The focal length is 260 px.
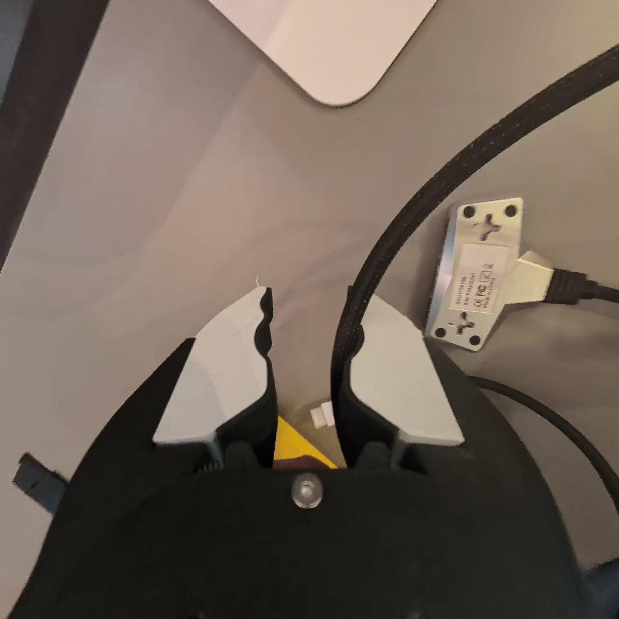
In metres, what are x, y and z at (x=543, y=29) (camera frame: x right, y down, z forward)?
(0.126, -0.151, 0.140)

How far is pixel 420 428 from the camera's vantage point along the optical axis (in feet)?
0.21

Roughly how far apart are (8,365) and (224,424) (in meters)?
0.38

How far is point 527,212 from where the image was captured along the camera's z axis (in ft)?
0.54

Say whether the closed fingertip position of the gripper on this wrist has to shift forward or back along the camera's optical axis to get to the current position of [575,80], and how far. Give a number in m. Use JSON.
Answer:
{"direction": "back", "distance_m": 0.085}

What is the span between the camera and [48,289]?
0.25 m

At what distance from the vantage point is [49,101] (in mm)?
197

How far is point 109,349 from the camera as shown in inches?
10.04

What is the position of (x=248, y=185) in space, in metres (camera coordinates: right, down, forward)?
(-0.044, -0.091, 0.190)

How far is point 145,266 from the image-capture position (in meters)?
0.22

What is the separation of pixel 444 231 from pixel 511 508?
0.541ft

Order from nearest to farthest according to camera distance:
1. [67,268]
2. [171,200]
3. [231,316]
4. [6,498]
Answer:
[231,316] < [171,200] < [67,268] < [6,498]

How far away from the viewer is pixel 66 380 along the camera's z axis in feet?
0.91

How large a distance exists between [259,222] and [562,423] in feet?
0.90

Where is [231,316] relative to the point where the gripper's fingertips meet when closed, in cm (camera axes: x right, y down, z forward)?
(-3.1, 1.3, -4.0)

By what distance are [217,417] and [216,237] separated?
17.0 centimetres

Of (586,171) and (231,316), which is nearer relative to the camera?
(231,316)

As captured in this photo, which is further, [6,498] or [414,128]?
[6,498]

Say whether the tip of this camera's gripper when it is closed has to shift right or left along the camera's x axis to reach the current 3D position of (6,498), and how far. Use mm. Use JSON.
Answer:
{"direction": "left", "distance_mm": 433}

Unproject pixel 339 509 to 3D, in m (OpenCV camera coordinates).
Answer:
(0.005, 0.036, 0.046)

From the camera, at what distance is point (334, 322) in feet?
0.68

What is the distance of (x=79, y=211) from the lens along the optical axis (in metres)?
0.22

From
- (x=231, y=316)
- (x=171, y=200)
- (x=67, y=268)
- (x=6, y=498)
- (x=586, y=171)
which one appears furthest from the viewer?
(x=6, y=498)

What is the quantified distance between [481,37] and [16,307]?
1.421 feet

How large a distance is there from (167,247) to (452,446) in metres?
0.23

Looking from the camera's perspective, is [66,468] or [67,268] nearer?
[67,268]

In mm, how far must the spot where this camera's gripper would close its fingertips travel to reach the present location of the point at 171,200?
144
